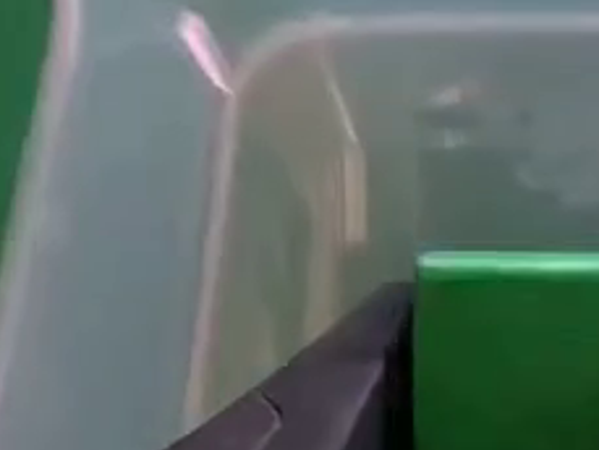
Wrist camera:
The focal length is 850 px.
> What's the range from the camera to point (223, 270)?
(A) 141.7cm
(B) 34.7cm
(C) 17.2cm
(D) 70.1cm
(C)
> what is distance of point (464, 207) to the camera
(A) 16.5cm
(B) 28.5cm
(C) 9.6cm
(A)
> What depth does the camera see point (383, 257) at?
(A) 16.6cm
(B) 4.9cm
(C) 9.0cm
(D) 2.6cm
(A)
